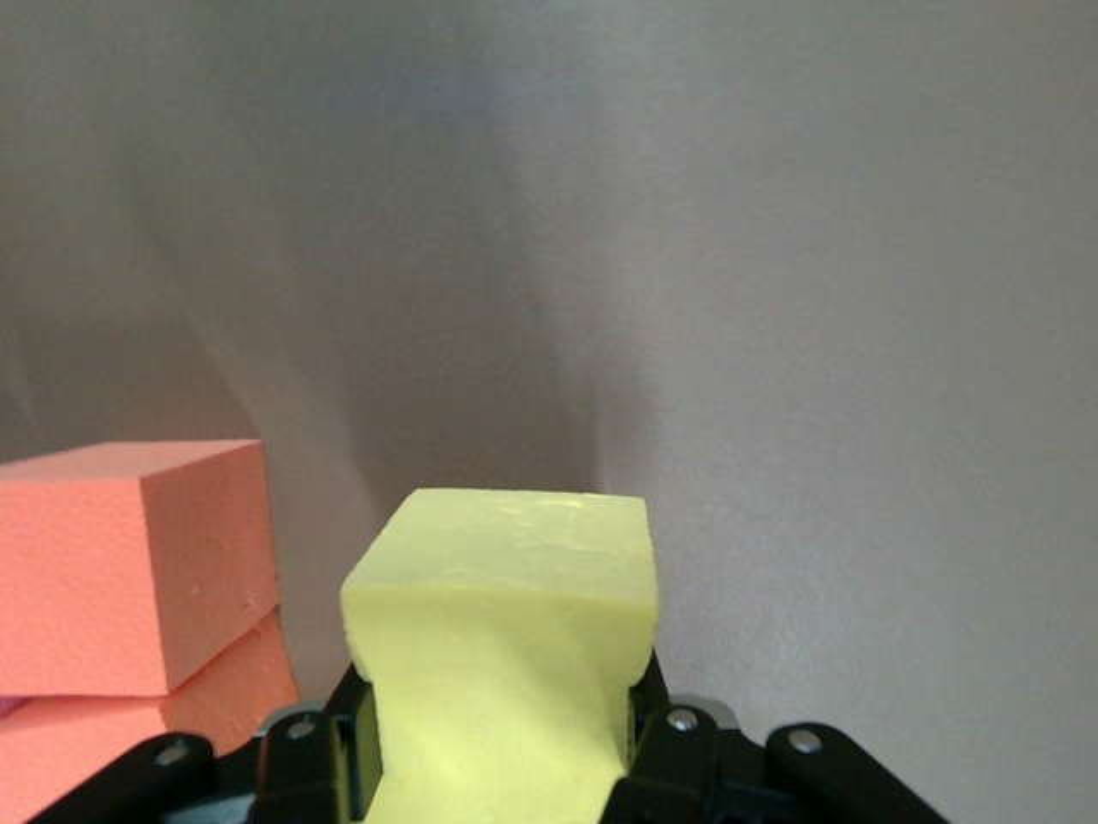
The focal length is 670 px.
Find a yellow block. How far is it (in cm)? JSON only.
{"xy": [501, 608], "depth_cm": 12.2}
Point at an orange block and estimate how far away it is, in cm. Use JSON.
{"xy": [139, 548], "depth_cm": 16.7}
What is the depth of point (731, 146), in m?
0.20
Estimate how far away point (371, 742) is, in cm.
12.8
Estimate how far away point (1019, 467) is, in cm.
20.9
